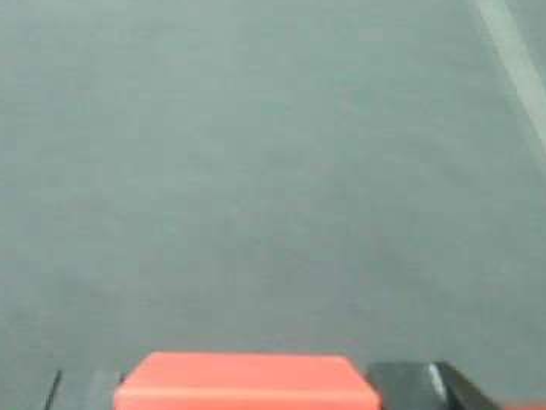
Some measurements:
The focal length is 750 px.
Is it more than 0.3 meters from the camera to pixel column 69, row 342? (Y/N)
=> Y
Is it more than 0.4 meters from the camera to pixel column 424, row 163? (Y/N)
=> Y
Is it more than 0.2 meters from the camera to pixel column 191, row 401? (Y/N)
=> N
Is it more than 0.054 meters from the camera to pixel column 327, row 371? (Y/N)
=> Y
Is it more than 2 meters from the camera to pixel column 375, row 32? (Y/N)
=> N
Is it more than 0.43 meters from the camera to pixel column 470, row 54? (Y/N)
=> Y
